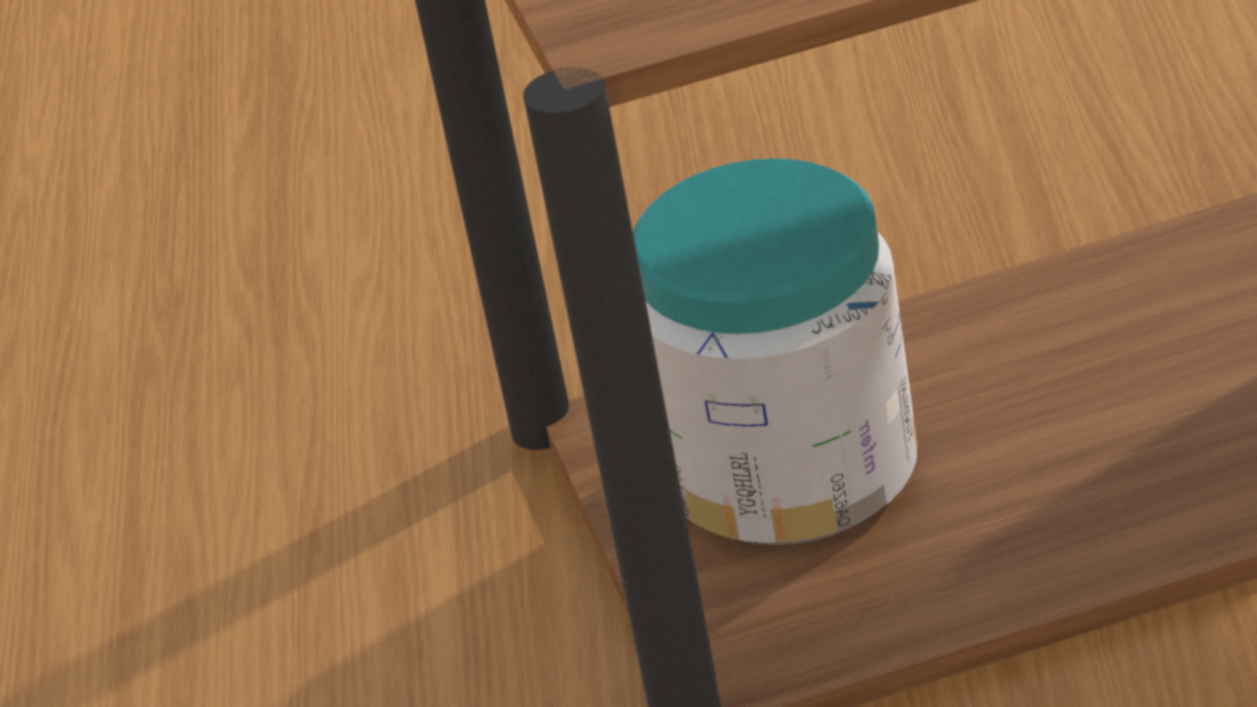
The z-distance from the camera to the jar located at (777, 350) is 1.003 metres.
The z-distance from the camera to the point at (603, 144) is 0.862 metres.
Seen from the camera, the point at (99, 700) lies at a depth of 1.058 metres.
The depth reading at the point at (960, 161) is 1.223 metres.
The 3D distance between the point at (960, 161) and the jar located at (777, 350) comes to 0.242 metres.
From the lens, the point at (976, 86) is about 1.261 metres away.
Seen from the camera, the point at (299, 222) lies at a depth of 1.258 metres.
